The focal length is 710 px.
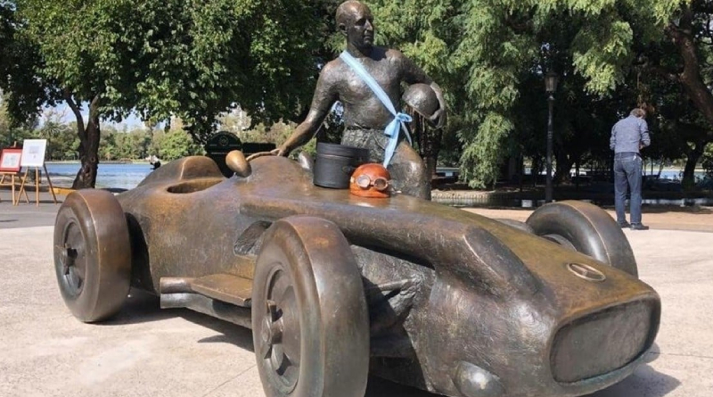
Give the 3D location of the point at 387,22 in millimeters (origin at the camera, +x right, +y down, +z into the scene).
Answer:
(667, -3807, 15305)

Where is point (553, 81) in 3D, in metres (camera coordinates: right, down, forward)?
(4.34, -2.58, 15.58)

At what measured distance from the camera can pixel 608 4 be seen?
12.4 metres

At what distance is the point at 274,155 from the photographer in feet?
15.0

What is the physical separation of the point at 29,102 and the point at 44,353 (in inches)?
887

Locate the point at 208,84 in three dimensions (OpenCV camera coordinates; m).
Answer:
(-3.63, -2.79, 17.25)

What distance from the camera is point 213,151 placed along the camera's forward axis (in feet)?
56.7

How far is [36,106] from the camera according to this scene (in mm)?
24500

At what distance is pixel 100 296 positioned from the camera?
4445 millimetres

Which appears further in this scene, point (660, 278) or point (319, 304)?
point (660, 278)

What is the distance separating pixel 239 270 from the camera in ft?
12.4

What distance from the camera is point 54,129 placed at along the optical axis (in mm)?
79125

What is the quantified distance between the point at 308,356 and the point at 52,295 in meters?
3.76

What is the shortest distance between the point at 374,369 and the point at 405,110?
4790 millimetres

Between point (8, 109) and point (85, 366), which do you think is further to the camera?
point (8, 109)

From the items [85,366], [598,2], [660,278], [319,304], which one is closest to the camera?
[319,304]

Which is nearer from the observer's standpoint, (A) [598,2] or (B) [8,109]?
(A) [598,2]

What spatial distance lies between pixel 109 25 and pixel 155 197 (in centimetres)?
1304

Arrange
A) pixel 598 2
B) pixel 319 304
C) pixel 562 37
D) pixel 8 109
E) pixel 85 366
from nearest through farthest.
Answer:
pixel 319 304 → pixel 85 366 → pixel 598 2 → pixel 562 37 → pixel 8 109

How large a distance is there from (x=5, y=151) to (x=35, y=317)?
1287 cm

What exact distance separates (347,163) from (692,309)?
9.57ft

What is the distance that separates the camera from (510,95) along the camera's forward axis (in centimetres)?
1500

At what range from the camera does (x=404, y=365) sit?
302 cm
